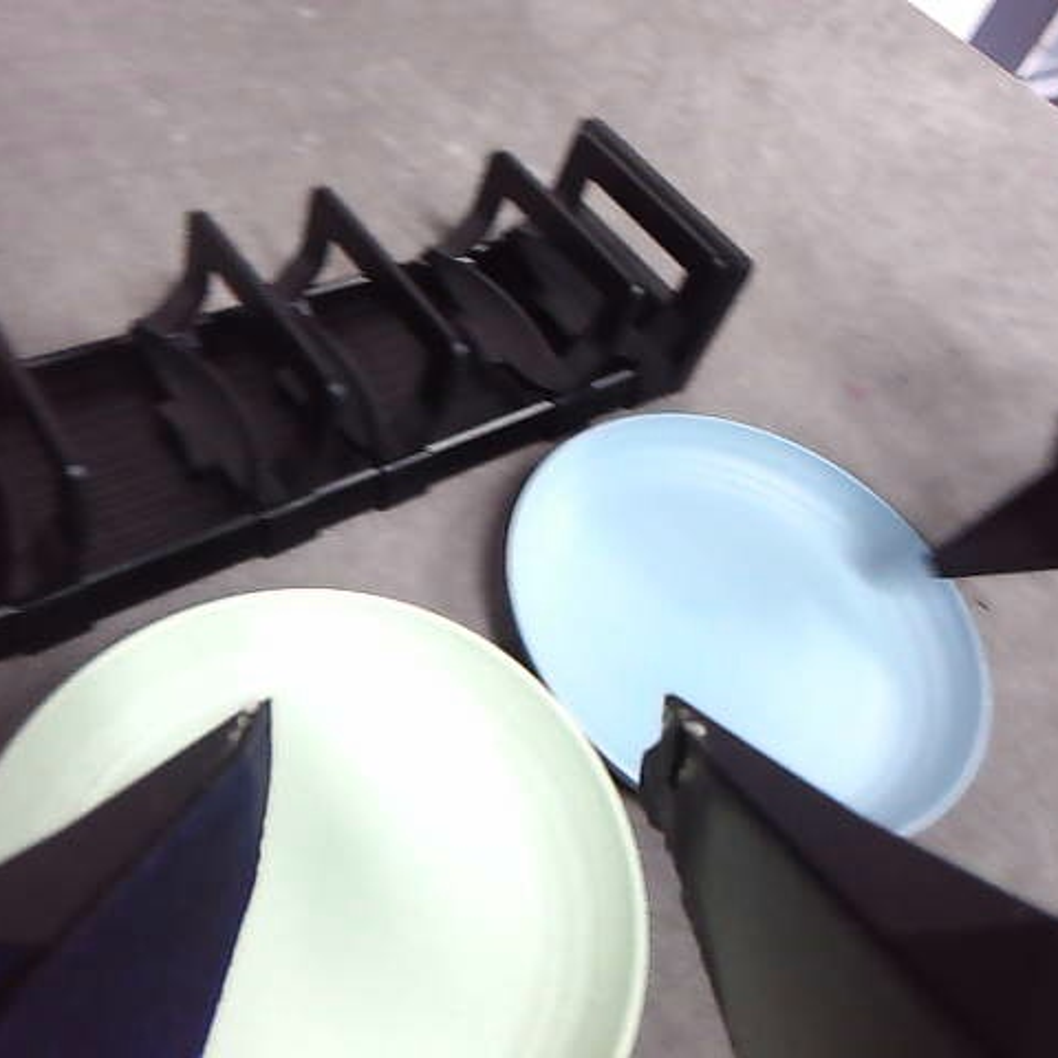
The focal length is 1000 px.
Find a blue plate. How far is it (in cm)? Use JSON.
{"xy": [748, 607], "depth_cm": 42.6}
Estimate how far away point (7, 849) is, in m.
0.287
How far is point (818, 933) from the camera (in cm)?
8.7
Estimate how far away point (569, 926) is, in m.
0.316
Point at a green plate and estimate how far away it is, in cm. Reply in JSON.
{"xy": [408, 814], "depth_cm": 33.6}
